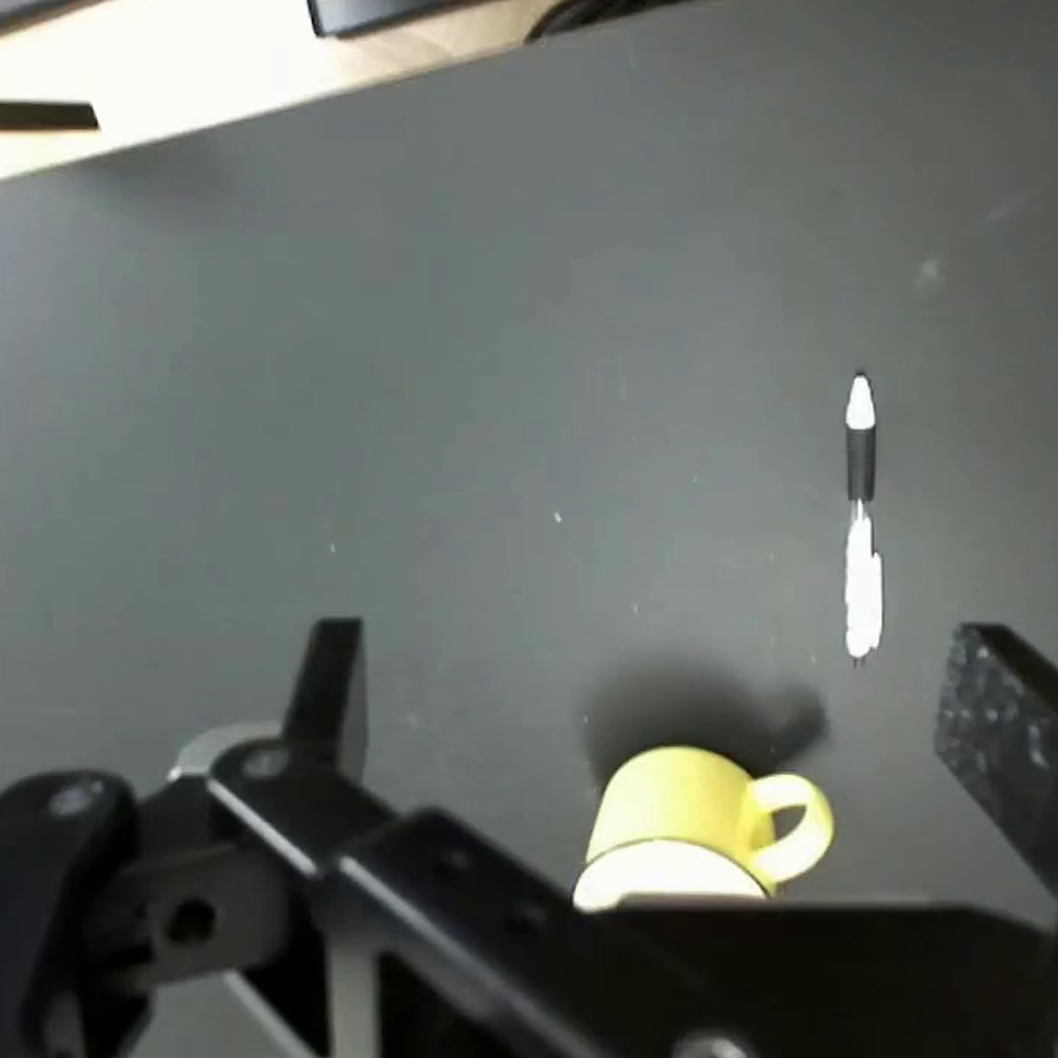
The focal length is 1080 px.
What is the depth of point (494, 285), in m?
0.482
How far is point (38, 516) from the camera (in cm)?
60.4
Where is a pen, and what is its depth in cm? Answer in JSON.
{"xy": [863, 470], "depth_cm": 46.9}
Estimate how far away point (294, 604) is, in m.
0.580
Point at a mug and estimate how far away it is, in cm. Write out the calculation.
Location: (681, 794)
Edges: (592, 830), (831, 815)
Size in pixels = sqrt((831 - 592)^2 + (830 - 815)^2) = 239 px
Physical size: about 11.2 cm
Distance from the camera = focal length * physical size / size in pixels = 1080 * 11.2 / 239 = 50.6 cm
